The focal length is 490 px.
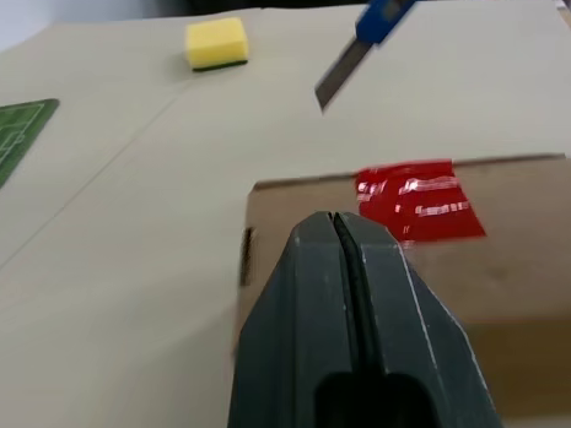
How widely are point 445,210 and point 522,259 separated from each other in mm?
35

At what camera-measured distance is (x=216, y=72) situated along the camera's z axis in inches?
21.61

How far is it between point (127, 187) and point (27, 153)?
0.126 meters

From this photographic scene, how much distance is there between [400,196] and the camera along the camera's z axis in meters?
0.196

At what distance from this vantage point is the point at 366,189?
20.0 centimetres

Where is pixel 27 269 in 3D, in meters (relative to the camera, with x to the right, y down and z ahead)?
(-0.163, 0.035, 0.310)

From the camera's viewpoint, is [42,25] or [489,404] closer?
[489,404]

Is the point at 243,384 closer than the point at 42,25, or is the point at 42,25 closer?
the point at 243,384

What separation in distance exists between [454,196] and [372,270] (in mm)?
137

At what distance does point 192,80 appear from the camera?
542 millimetres

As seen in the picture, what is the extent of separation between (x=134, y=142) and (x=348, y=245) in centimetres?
39.1

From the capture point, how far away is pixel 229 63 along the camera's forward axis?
0.549m

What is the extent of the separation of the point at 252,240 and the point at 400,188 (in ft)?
0.214

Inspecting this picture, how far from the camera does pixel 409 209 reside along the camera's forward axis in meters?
0.190

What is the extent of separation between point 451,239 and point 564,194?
2.18 inches

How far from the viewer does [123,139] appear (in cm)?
43.7

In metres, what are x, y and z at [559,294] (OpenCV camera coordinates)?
(0.087, 0.026, 0.151)

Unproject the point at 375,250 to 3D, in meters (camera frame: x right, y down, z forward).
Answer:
(0.014, 0.006, 0.073)

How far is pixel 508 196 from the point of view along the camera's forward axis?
0.191 meters

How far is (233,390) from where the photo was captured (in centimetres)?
5.9
